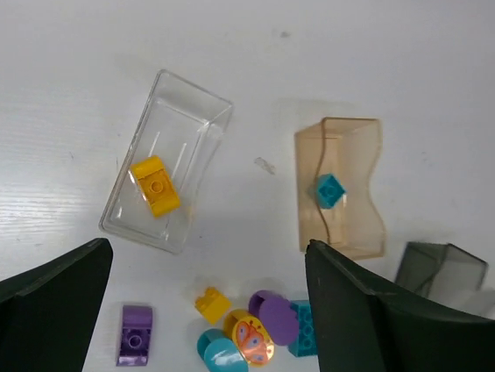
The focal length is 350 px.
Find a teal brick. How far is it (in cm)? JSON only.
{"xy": [302, 316], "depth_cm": 41.7}
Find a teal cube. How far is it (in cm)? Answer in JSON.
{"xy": [328, 189], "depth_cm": 43.3}
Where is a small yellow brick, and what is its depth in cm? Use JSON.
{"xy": [213, 304], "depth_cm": 37.1}
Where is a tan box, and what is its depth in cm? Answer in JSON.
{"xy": [355, 171], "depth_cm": 44.2}
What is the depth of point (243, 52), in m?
0.414
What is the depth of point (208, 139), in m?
0.401
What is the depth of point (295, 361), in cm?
43.7
